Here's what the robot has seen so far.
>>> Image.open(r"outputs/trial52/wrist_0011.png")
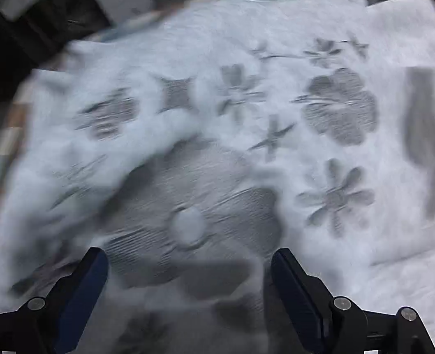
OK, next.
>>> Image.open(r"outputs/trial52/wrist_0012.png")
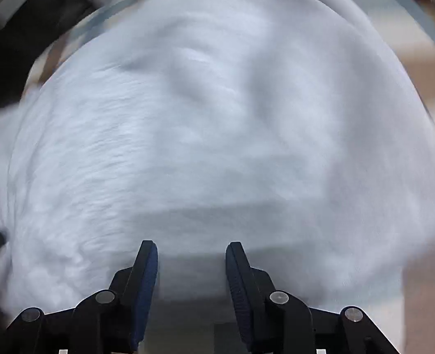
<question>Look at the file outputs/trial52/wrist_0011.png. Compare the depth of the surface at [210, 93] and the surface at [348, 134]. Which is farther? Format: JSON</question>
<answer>{"answer": "surface at [210, 93]"}</answer>
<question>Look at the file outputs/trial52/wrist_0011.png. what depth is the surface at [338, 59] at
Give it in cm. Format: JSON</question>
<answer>{"answer_cm": 18.1}</answer>
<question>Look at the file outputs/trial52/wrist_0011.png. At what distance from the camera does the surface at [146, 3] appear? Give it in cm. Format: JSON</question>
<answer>{"answer_cm": 110.0}</answer>
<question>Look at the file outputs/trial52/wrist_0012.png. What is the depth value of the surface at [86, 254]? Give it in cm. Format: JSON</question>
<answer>{"answer_cm": 15.9}</answer>
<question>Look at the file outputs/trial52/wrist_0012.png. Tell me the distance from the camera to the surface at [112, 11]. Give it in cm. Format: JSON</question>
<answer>{"answer_cm": 41.0}</answer>
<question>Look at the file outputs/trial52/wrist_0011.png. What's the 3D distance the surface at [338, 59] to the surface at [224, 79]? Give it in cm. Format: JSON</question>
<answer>{"answer_cm": 10.2}</answer>
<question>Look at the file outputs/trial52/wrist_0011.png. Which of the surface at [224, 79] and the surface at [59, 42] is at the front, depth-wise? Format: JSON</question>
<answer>{"answer": "surface at [224, 79]"}</answer>
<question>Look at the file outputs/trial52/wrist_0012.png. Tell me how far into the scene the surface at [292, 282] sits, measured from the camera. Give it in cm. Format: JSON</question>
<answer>{"answer_cm": 12.1}</answer>
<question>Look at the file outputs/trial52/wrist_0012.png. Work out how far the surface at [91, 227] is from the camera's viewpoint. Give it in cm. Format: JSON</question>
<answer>{"answer_cm": 16.4}</answer>
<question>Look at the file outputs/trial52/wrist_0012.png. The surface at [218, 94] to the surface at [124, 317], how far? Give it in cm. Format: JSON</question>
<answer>{"answer_cm": 14.8}</answer>
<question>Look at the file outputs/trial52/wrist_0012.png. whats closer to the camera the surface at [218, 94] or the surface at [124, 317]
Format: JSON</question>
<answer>{"answer": "surface at [124, 317]"}</answer>
